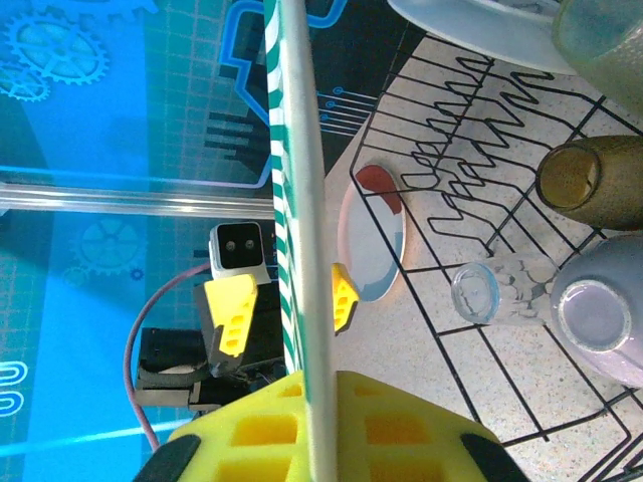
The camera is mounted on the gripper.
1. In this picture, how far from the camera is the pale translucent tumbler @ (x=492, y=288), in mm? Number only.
343
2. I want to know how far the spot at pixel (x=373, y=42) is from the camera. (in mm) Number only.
610
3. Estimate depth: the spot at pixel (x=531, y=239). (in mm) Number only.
417
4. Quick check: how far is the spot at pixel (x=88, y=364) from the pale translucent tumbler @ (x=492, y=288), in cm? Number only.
79.4
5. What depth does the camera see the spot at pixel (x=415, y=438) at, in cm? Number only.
6.8
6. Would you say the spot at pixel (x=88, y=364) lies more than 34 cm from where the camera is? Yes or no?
yes
